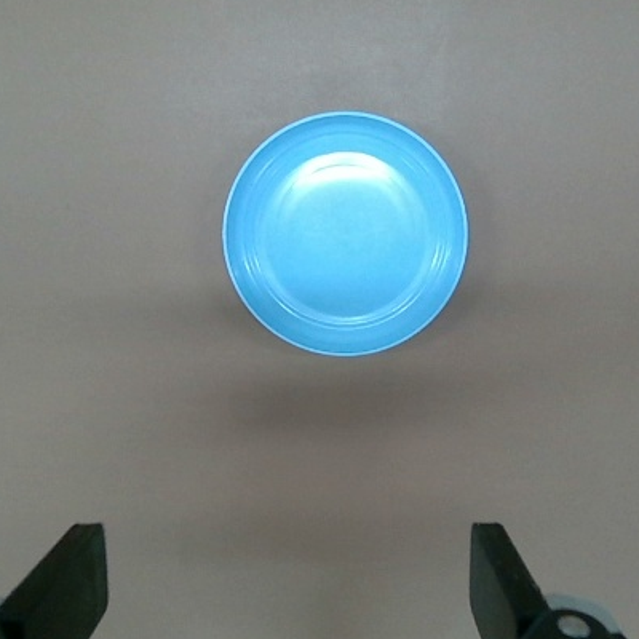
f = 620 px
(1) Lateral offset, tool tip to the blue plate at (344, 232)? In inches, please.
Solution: Right by 0.9 inches
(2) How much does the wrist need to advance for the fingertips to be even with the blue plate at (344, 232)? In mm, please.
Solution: Around 364 millimetres
